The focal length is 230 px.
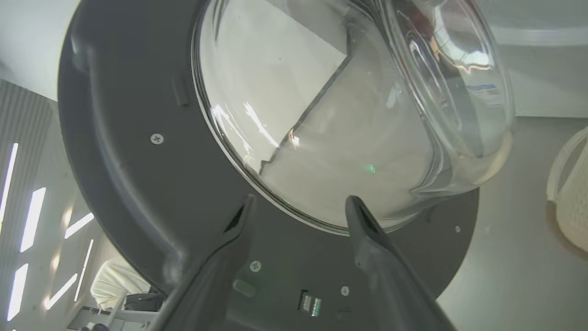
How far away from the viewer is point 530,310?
0.395m

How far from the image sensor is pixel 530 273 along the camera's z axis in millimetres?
423

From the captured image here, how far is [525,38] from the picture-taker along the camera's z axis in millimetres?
289

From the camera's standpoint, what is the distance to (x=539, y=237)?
43.5 centimetres

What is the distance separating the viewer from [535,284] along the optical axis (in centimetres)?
40.6
